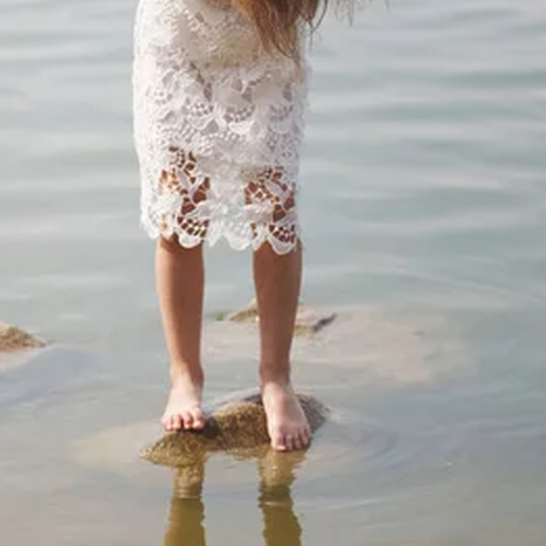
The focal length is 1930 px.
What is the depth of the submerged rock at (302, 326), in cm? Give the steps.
Opposite edges: (218, 319), (337, 313)
Physical size: about 32.5 cm
Size in the image = sqrt((337 - 218)^2 + (319 - 313)^2) = 119 px
Depth = focal length * physical size / size in the image = 1930 * 32.5 / 119 = 527.1 cm
